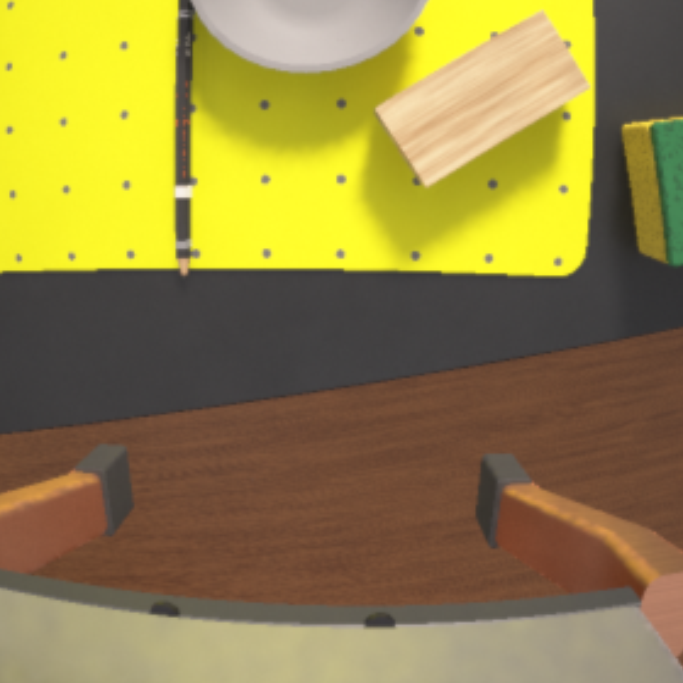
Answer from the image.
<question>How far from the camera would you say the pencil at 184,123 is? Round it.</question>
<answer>0.22 m</answer>
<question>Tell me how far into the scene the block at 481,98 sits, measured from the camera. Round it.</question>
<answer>0.20 m</answer>
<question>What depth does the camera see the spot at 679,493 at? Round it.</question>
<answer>1.03 m</answer>
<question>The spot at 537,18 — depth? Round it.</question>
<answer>0.18 m</answer>
